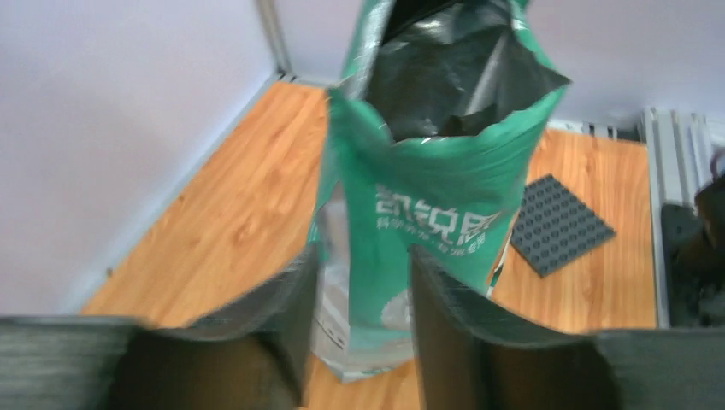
Query: How far does point (403, 53) lie from the point of view of this shot in mm? Tell me briefly.
Result: 215 millimeters or so.
Query: What distance is there between point (605, 258) and point (458, 341) in mm? Tell me briefly.
Result: Estimated: 511 millimeters.
Query: I need to know: is point (318, 155) nearer the camera than point (52, 195) is? (Y/N)
Result: N.
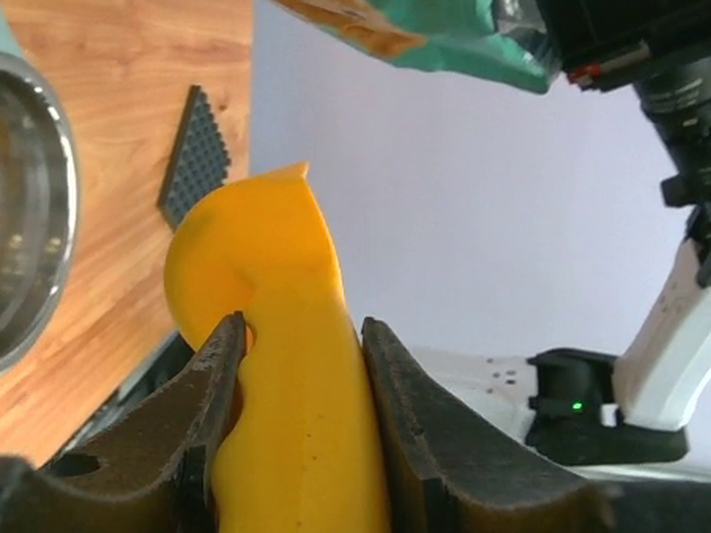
Query: How far does point (316, 185) lie from the point of view of this shot in mm? Tell me briefly.
Result: 947 millimeters or so.
Query: What distance is there between point (316, 185) and point (303, 409) in mm? Tell me briefly.
Result: Estimated: 859 millimeters.
Query: I need to know: is point (360, 156) nearer the camera than point (303, 409) is? (Y/N)
Result: N.
